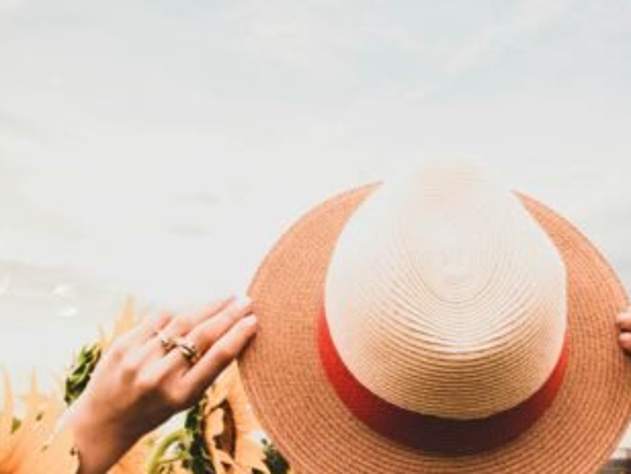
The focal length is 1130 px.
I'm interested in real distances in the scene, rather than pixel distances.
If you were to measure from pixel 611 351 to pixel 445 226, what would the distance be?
1.29ft

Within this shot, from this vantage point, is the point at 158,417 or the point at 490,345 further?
the point at 158,417

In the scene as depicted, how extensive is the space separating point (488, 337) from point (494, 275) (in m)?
0.08

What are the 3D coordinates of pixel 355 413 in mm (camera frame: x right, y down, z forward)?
(57, 248, 1582)

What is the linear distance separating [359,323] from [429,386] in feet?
0.41

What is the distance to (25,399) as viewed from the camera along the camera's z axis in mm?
1754

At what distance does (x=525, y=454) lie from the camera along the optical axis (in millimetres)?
1559

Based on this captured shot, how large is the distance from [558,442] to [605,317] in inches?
9.3

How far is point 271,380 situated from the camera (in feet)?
5.46

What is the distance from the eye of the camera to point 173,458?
9.30 ft

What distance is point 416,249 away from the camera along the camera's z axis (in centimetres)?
147

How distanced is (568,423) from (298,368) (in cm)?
40

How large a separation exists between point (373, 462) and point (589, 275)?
1.55ft

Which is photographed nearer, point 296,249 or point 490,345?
point 490,345

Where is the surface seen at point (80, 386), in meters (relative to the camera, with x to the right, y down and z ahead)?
(-0.47, 0.31, 2.40)

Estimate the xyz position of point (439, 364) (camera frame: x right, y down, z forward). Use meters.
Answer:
(0.16, 0.16, 1.44)

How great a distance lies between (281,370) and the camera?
1.67 meters

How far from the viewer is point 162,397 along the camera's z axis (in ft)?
5.54

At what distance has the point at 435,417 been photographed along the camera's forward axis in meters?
1.51

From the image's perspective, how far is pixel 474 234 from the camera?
147 centimetres
